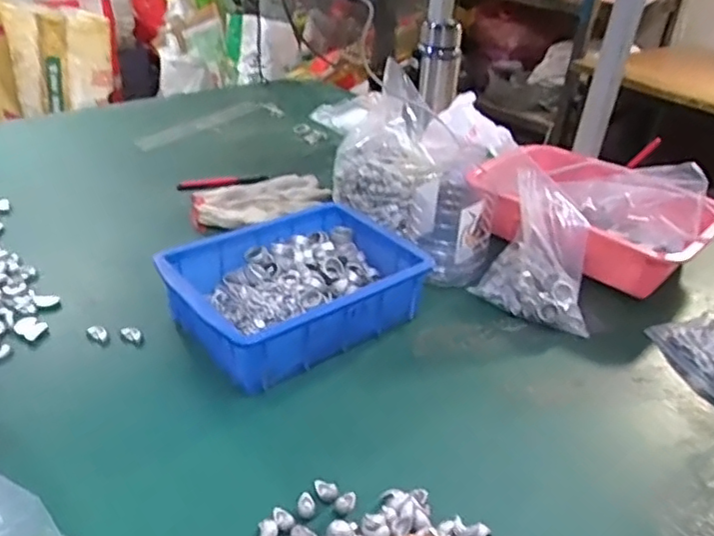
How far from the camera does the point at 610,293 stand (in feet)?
2.387

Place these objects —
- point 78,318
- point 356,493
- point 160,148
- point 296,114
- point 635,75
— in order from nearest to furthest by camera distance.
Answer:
point 356,493, point 78,318, point 160,148, point 296,114, point 635,75

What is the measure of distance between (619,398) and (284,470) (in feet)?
1.087

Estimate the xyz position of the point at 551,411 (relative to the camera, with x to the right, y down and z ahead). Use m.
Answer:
(0.183, 0.135, 0.569)

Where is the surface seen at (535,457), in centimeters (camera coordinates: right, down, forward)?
(15.2, 16.0, 51.4)

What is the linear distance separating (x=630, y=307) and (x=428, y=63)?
0.468 meters

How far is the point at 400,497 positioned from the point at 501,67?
1.814 m

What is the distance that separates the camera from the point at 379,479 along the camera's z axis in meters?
0.485

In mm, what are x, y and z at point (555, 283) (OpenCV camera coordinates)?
(220, 17, 671)

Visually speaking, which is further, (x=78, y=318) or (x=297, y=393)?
(x=78, y=318)

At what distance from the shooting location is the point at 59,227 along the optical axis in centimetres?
77.6

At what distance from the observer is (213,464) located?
49.0 centimetres

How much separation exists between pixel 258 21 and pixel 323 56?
0.335m

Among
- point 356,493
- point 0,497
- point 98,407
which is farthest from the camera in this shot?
point 98,407

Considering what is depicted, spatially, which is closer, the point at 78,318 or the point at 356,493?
the point at 356,493

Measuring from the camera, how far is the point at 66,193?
853 millimetres

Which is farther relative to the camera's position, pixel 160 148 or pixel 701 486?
pixel 160 148

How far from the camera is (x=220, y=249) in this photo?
26.11 inches

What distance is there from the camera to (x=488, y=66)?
197.1 cm

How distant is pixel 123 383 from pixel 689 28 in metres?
1.649

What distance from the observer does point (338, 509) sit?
456 mm

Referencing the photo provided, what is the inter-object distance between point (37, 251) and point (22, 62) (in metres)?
1.688

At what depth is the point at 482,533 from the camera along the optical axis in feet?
1.435
